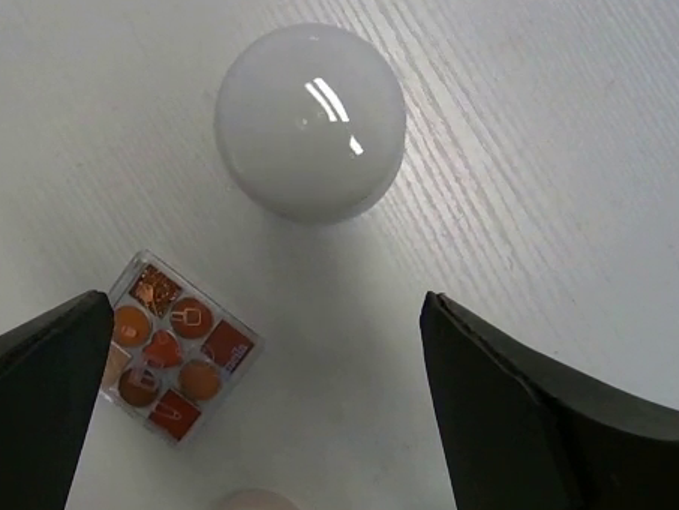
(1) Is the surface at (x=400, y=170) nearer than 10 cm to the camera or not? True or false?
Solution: false
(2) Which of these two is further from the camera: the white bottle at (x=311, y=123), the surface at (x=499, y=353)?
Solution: the white bottle at (x=311, y=123)
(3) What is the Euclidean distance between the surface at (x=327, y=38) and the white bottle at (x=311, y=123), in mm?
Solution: 37 mm
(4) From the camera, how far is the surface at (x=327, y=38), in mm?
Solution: 254 mm
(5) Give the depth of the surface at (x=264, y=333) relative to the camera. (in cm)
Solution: 26.8 cm
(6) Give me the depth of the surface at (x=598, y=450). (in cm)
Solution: 7.0 cm
